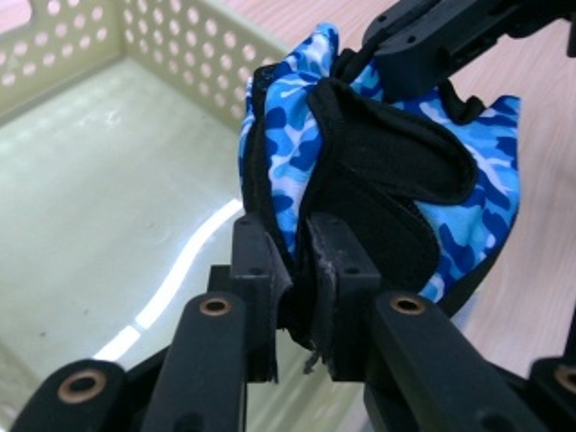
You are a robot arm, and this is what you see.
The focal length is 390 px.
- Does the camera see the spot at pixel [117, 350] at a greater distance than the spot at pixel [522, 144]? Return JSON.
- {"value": false}
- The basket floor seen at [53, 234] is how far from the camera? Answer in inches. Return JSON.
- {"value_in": 8.4}
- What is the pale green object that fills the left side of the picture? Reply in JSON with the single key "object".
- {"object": "plastic basket"}
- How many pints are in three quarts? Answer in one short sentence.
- There are six pints in three quarts.
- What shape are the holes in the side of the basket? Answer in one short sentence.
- The holes in the side of the basket are round.
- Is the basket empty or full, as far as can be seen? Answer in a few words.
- It looks empty.
